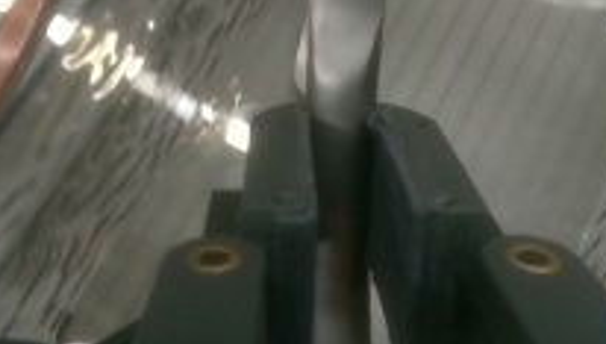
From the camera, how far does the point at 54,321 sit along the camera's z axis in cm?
21.5

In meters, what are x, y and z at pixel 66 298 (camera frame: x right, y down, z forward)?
(-0.079, 0.042, 0.215)

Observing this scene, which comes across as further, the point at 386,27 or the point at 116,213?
the point at 386,27

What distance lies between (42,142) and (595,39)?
21.4 cm

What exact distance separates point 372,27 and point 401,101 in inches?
6.62

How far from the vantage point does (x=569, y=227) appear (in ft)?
0.798

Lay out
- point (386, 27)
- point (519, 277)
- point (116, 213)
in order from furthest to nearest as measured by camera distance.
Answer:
point (386, 27) > point (116, 213) > point (519, 277)

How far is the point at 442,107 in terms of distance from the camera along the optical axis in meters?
0.249

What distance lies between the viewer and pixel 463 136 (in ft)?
0.813

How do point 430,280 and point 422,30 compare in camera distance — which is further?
point 422,30

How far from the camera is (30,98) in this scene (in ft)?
0.538

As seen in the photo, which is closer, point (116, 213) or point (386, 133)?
point (386, 133)

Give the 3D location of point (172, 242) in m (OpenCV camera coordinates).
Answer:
(-0.047, 0.025, 0.233)

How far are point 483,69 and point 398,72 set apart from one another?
34 mm

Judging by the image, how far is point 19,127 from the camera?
166 mm

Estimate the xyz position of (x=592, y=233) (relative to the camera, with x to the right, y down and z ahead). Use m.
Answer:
(0.106, 0.022, 0.240)

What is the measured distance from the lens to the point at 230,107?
24.3 cm

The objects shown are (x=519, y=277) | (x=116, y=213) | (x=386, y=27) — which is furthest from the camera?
(x=386, y=27)

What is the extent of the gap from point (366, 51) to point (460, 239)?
28 millimetres

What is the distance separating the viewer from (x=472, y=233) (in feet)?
0.232

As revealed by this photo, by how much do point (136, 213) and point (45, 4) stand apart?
0.295 ft

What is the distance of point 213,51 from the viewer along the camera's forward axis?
24.5 cm

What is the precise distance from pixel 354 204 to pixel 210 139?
156 millimetres
